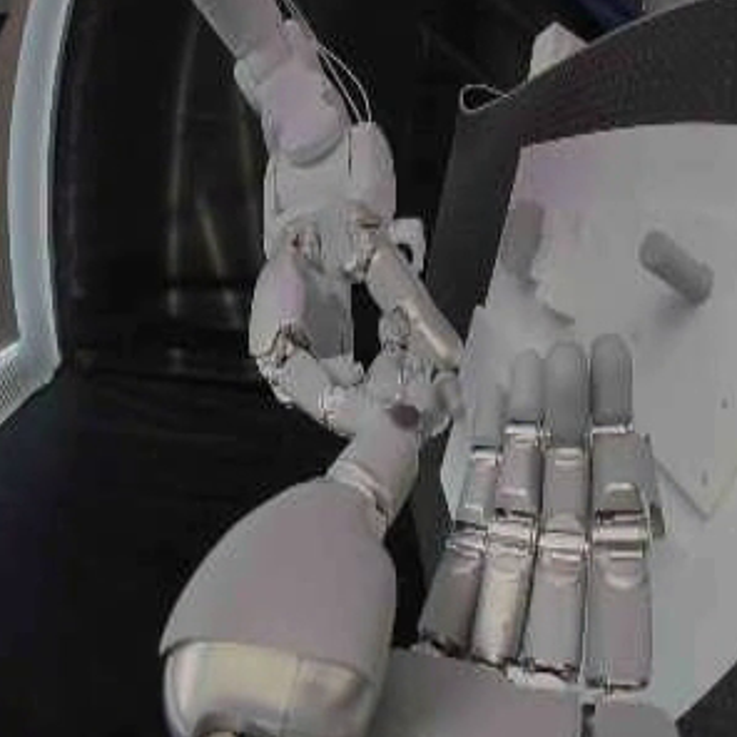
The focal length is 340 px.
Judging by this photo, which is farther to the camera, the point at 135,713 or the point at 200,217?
the point at 200,217

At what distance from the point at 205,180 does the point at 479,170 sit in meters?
1.136

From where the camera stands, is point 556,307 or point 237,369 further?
point 237,369

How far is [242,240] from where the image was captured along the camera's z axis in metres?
1.298

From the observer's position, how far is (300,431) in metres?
1.344

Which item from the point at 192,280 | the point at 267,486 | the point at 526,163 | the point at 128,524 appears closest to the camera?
the point at 526,163

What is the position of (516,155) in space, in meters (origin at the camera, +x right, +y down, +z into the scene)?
(0.180, -0.226, 0.387)

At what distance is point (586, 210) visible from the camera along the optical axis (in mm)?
223

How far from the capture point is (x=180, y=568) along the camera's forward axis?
2.479ft

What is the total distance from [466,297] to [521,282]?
0.162 meters

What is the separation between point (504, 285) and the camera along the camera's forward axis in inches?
13.08

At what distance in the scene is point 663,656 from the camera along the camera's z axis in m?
0.095

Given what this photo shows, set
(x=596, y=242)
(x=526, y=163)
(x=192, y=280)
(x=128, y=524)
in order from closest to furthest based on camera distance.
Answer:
(x=596, y=242) → (x=526, y=163) → (x=128, y=524) → (x=192, y=280)

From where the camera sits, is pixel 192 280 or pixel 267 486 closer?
pixel 267 486

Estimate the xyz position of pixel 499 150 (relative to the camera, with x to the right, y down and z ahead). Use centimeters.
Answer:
(17.9, -26.0, 44.4)

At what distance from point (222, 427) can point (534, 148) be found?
1.288 metres

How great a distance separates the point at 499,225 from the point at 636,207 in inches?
9.25

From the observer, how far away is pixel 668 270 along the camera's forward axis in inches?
4.30

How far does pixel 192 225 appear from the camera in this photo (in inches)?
50.31

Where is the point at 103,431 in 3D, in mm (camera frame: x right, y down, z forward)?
(-1075, 147, 1136)

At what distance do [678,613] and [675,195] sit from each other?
18.1 cm

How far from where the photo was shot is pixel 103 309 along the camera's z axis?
137.8 centimetres

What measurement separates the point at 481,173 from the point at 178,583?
967 millimetres
